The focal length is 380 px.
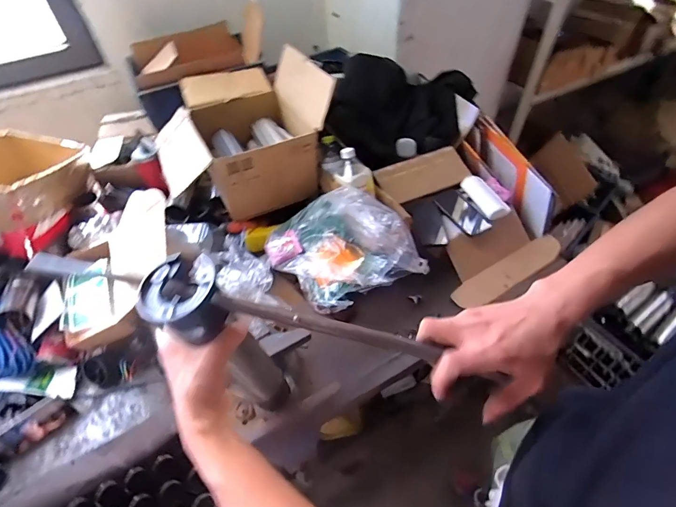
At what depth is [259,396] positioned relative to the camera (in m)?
0.57

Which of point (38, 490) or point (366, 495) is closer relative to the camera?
point (38, 490)

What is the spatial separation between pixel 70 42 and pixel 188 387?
1.50 metres

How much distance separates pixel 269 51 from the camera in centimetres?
194.9

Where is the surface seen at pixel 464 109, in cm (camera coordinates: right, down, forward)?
(40.2, -45.6, 117.7)

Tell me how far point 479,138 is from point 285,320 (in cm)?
102.4

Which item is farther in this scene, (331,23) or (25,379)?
(331,23)

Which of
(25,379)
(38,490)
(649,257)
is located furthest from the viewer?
(38,490)

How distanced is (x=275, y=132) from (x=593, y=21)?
7.123 feet

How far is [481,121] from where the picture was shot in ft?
3.85

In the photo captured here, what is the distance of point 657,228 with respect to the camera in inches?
15.58

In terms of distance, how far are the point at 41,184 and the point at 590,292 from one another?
1211 millimetres

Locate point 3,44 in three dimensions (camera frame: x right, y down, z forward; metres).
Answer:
(-1.124, -0.704, 1.284)

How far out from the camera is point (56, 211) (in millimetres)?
1032

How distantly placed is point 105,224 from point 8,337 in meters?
0.35

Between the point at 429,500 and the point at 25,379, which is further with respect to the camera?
the point at 429,500

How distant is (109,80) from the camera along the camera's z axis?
4.596ft

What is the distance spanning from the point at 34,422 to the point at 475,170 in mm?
1288

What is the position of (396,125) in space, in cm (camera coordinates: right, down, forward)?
(17.5, -37.9, 110.7)

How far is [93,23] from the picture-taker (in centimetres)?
126.7

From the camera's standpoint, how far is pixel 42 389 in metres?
0.91

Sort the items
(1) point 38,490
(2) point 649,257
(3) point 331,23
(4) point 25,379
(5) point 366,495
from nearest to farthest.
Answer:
1. (2) point 649,257
2. (4) point 25,379
3. (1) point 38,490
4. (5) point 366,495
5. (3) point 331,23

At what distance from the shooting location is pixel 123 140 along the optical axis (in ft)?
4.12
